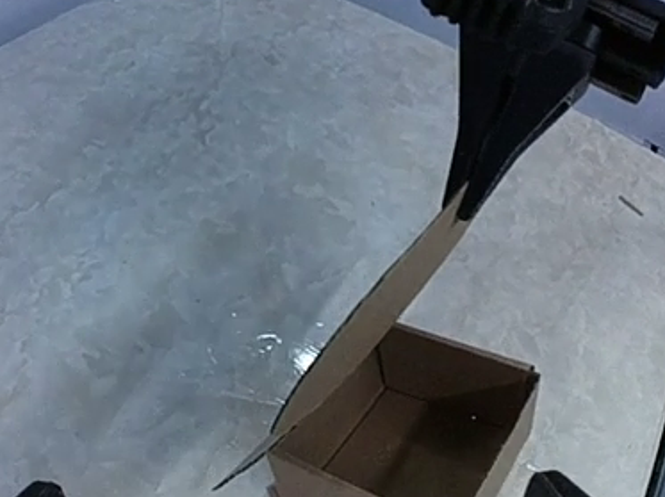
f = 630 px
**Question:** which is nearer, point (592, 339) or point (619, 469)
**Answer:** Point (619, 469) is closer.

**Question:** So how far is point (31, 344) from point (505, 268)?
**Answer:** About 14.1 inches, straight-line.

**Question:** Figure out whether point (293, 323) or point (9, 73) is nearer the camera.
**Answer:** That's point (293, 323).

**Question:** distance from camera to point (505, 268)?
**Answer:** 19.4 inches, roughly.

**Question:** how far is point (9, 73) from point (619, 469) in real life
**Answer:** Best guess: 24.9 inches.

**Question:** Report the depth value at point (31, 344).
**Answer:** About 14.9 inches.

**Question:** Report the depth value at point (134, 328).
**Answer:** 15.8 inches.

